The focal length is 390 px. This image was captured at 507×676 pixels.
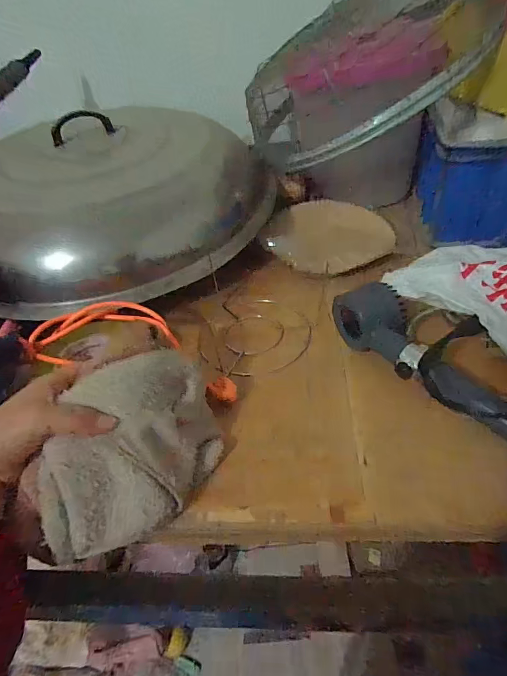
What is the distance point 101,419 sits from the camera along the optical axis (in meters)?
0.32

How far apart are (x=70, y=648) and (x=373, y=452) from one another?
1.26 meters

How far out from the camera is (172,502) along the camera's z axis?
1.082 feet

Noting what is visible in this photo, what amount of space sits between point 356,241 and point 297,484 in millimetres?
416

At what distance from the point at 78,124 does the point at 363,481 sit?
0.64 meters

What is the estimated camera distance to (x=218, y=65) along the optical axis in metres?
1.10

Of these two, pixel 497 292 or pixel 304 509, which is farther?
pixel 497 292

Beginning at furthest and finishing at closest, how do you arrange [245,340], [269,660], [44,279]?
[269,660]
[44,279]
[245,340]

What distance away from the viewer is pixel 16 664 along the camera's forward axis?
1.05 metres

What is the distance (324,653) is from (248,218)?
118.9 centimetres

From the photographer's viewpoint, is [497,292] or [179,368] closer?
[179,368]

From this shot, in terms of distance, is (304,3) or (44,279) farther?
(304,3)

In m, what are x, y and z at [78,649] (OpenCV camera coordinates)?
(-0.507, 0.901, 1.122)

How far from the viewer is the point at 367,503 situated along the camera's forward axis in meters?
0.34

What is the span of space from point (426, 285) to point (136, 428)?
0.34 meters

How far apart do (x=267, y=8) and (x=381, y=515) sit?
124.3 centimetres

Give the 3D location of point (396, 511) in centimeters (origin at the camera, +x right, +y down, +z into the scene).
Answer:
(12.3, 14.9, 33.4)

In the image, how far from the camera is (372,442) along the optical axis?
14.90 inches

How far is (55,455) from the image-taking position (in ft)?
0.96

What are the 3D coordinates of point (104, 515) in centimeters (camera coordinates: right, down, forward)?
(-11.8, 14.1, 30.8)

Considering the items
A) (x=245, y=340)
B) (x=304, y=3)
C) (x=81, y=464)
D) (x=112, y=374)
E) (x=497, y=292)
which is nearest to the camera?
(x=81, y=464)

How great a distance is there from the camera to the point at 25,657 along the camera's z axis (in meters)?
1.06

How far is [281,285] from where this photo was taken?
1.862ft
